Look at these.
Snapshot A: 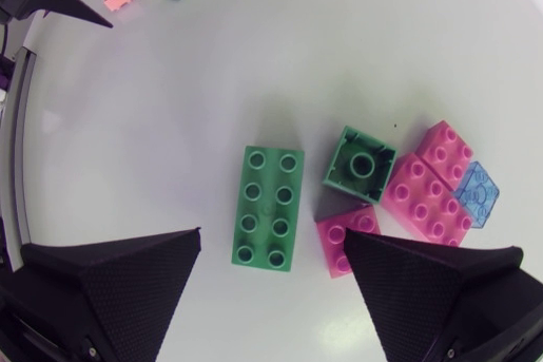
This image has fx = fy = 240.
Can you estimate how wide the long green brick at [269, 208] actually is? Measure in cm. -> 3.1cm, roughly.
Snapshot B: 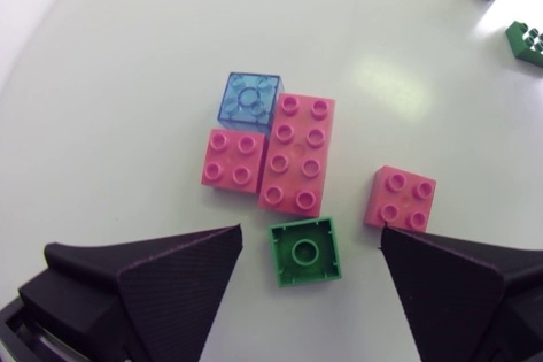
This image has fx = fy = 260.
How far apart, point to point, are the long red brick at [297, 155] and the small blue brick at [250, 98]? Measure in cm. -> approx 4.3cm
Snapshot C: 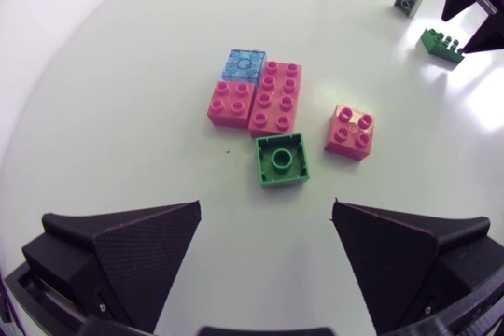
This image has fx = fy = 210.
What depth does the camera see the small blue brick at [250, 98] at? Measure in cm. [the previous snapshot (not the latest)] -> Estimated at 14.0cm.
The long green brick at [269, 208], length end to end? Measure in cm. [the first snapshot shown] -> Roughly 6.3cm.
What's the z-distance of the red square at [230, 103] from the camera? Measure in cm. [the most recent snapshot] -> Its depth is about 15.4cm.
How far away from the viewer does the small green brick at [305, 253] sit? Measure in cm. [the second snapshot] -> Roughly 12.6cm from the viewpoint.
